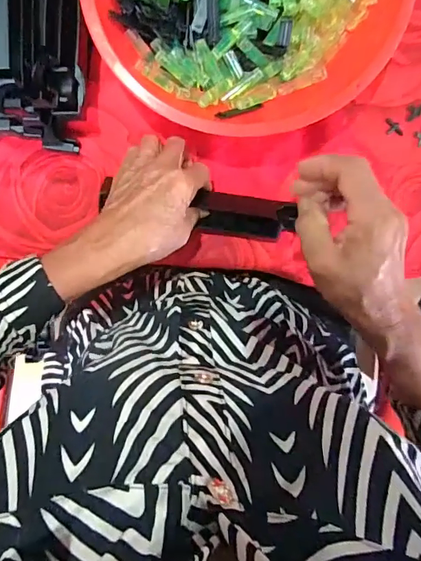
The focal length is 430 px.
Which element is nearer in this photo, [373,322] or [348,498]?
[348,498]

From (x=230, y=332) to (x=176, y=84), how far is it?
8.43 inches

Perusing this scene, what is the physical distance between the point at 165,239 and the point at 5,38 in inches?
6.99

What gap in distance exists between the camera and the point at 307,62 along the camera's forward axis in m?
0.361

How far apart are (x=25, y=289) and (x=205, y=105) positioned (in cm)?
20.8

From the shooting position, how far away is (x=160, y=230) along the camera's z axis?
1.032 feet

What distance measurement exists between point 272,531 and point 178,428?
62 millimetres

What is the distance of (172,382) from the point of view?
0.271 metres

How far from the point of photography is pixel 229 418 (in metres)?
0.253

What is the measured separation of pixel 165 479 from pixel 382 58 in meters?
0.328

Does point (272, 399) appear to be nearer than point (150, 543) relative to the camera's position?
No

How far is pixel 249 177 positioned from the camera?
405 millimetres

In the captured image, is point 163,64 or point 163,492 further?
point 163,64

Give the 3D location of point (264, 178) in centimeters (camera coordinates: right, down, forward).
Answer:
(4.7, -9.7, 40.6)

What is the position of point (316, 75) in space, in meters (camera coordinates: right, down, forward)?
(0.087, -0.175, 0.364)

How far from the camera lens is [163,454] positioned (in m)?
0.217

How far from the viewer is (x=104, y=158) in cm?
38.4

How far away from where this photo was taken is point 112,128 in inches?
15.19

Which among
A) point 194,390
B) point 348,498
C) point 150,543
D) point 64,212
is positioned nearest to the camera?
point 150,543

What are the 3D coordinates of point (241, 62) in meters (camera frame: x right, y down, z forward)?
(0.025, -0.194, 0.368)

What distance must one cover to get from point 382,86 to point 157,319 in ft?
0.977

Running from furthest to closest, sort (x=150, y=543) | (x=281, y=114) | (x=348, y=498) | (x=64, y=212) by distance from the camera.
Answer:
(x=64, y=212) > (x=281, y=114) > (x=348, y=498) > (x=150, y=543)

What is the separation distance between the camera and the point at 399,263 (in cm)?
30.9
